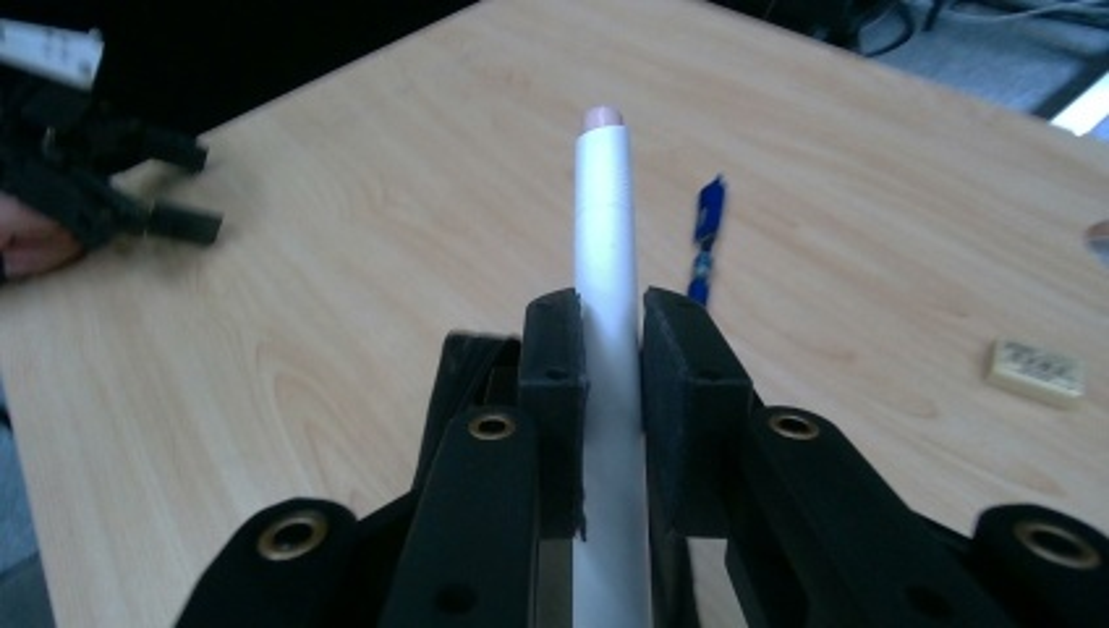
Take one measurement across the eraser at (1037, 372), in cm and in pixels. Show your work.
True span: about 2.2 cm
Edge pixels: (1029, 397), (1044, 352)
Span in pixels = sqrt((1044 - 1029)^2 + (397 - 352)^2) = 47 px
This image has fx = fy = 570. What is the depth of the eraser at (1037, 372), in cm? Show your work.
Distance = focal length * true span / span in pixels = 570 * 2.2 / 47 = 26.7 cm
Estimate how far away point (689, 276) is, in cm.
32.4
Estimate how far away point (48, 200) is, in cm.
32.7
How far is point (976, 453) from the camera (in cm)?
24.6
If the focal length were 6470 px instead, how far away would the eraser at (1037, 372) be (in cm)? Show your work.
Distance = focal length * true span / span in pixels = 6470 * 2.2 / 47 = 302.9 cm
